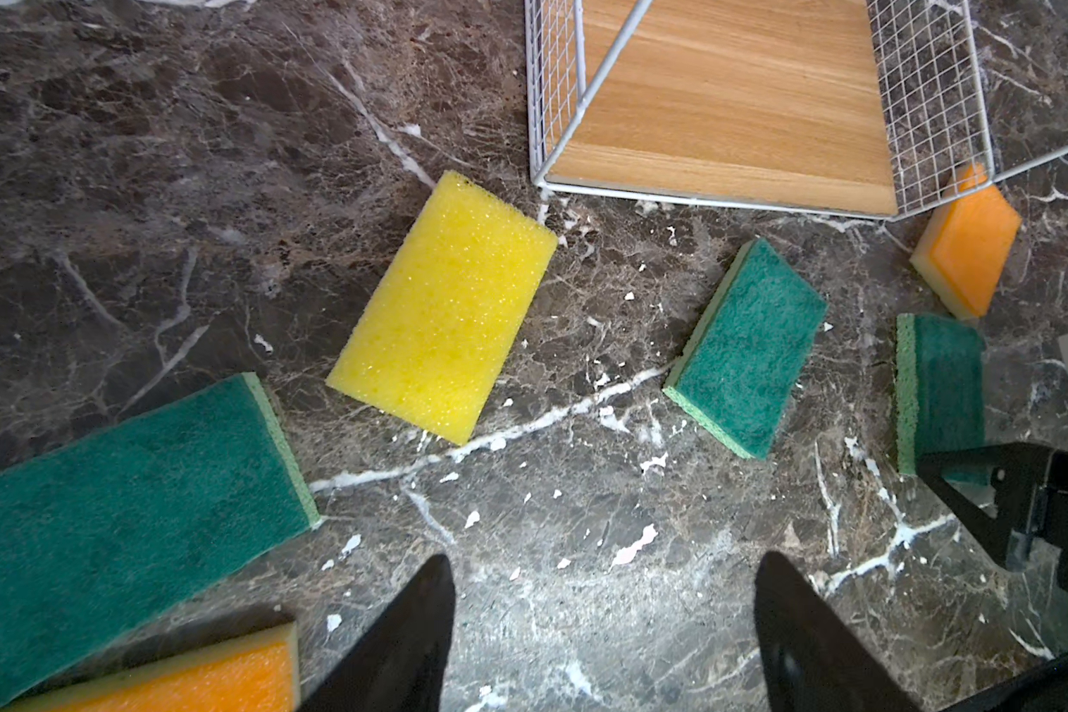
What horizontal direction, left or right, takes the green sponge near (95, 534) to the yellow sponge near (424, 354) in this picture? right
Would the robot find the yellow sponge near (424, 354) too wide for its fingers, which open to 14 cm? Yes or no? no
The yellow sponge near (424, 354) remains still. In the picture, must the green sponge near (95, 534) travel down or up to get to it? up
